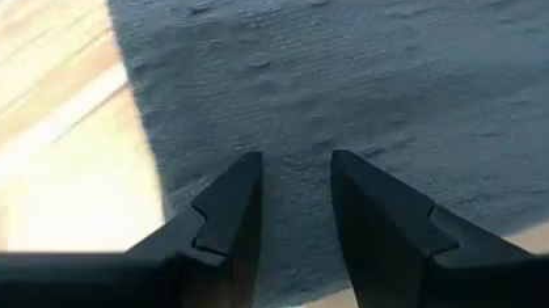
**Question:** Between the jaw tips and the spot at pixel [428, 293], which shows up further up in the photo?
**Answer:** The jaw tips

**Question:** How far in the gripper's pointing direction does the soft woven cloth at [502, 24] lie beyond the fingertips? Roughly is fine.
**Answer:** About 2cm

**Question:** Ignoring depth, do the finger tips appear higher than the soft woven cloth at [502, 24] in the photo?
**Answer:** No

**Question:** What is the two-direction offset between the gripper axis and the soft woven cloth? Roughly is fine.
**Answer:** Right by 6cm; up by 3cm

